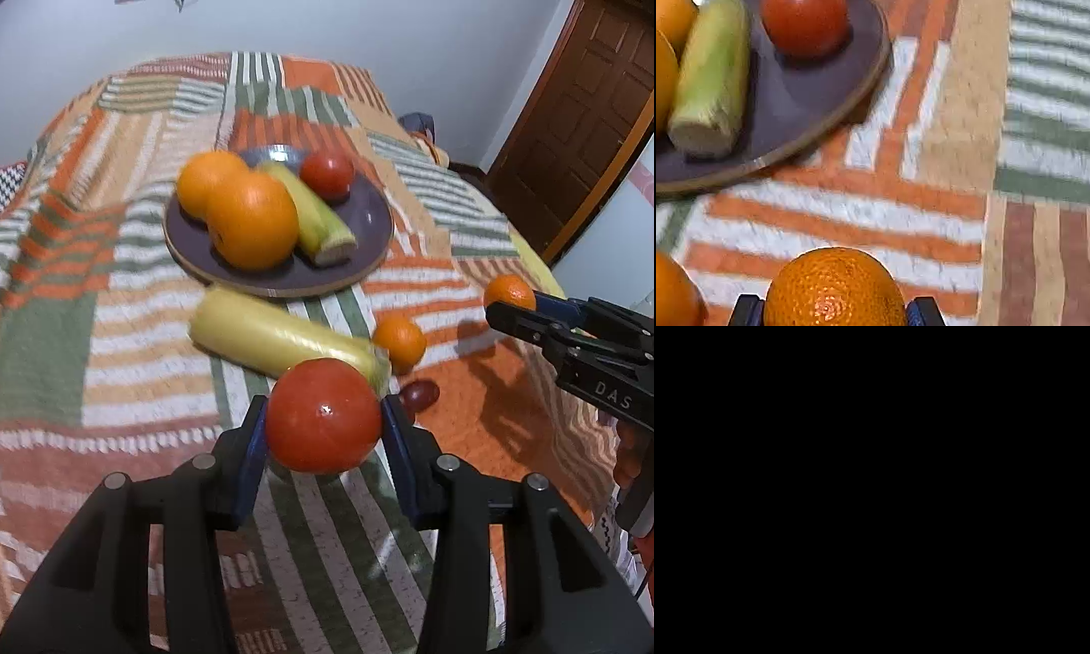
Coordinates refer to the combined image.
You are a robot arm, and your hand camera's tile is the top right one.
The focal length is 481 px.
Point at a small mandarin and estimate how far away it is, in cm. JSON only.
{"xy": [836, 320], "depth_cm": 10.1}
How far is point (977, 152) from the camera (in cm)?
20.0
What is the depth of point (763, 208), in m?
0.199
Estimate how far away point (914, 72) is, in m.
0.246
